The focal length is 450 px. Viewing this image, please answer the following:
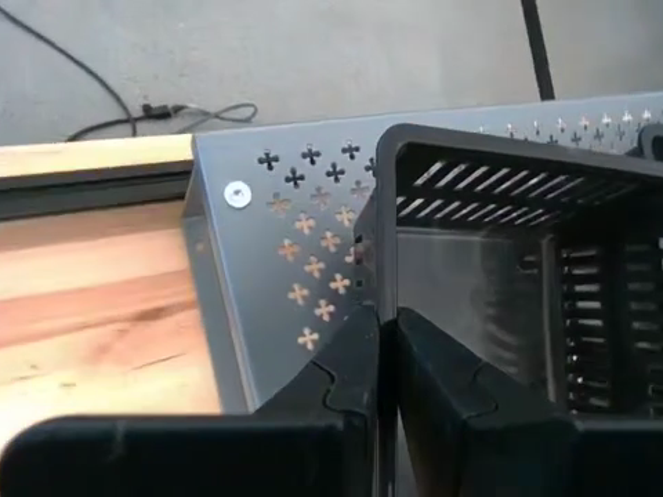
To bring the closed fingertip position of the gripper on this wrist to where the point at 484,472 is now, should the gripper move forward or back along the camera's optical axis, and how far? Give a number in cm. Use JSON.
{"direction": "back", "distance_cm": 5.7}

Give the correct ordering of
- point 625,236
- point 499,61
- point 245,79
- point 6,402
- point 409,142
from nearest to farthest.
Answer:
point 409,142, point 625,236, point 6,402, point 245,79, point 499,61

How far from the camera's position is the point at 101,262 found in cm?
26.1

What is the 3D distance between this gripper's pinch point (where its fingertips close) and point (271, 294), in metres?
0.052

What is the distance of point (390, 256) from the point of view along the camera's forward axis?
10.3 centimetres

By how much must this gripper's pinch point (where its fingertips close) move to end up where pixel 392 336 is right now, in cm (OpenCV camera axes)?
(0.0, -0.1, -1.1)

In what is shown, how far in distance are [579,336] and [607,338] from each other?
1.1 centimetres

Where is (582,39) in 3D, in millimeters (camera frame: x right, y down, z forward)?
(867, -723, 1513)

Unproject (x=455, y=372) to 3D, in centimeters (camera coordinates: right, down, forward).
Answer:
(2.0, 2.0, 7.0)

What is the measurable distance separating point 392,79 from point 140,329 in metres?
1.160

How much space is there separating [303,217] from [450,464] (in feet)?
0.342

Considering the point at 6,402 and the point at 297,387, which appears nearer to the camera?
the point at 297,387

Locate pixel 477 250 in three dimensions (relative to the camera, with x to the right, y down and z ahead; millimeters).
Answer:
(55, 1, 168)

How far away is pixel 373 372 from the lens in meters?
0.071

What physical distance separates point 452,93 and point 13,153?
4.174 feet

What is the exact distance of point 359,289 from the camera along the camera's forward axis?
15.6cm

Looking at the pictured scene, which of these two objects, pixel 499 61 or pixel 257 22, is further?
pixel 499 61

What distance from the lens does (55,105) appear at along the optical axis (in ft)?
3.169

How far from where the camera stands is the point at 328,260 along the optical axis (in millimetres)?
156

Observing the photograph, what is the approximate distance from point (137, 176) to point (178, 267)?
0.191 ft

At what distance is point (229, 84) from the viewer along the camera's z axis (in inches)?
43.36

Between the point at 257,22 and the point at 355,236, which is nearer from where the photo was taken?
the point at 355,236

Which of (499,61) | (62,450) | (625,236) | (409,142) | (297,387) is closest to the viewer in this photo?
(62,450)

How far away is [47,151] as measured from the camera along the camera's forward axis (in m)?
0.241

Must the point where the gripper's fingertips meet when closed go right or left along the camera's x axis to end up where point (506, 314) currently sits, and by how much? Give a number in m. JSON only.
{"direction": "right", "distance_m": 0.053}

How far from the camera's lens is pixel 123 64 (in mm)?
1023

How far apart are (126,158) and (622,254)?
0.790ft
